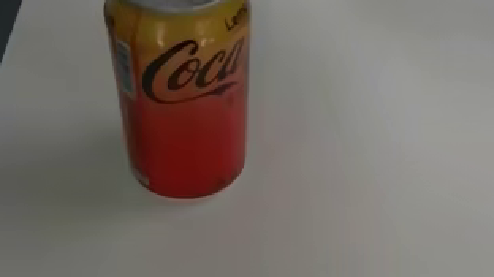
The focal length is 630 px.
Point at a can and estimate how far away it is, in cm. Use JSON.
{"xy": [179, 35], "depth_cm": 26.0}
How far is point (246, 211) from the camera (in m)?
0.337
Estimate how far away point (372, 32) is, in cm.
46.8
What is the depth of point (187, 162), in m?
0.314
